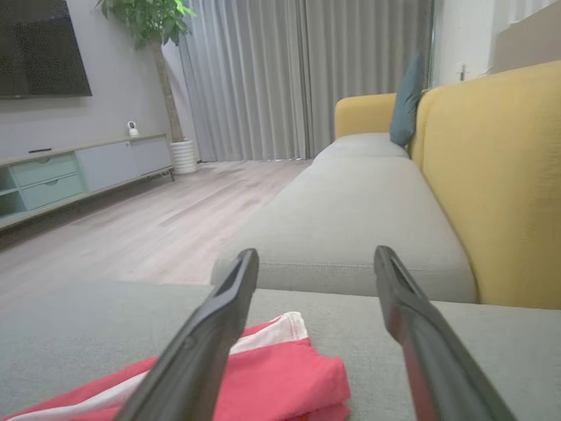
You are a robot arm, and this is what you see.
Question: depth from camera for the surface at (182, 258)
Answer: 146.0 cm from the camera.

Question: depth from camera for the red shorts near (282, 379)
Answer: 24.8 cm from the camera.

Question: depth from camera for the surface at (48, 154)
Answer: 203.8 cm from the camera.

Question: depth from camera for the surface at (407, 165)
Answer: 124.5 cm from the camera.

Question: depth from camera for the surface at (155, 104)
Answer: 338.4 cm from the camera.

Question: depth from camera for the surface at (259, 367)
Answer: 27.0 cm from the camera.

